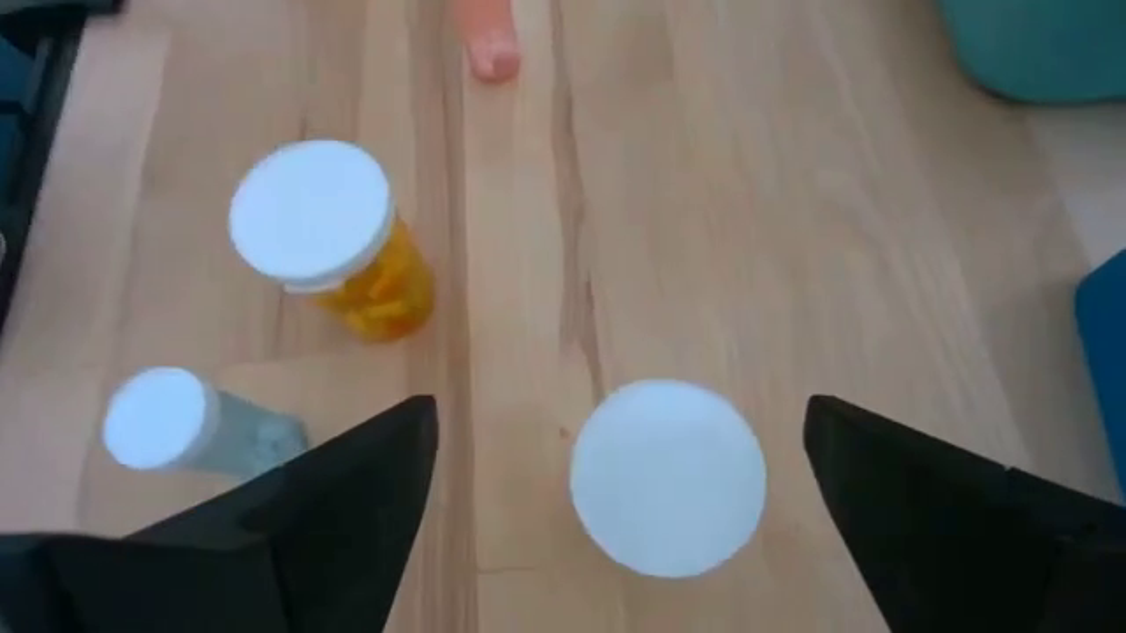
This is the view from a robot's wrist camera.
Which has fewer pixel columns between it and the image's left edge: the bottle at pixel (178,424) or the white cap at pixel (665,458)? the bottle
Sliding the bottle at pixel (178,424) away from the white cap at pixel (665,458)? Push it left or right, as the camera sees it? left
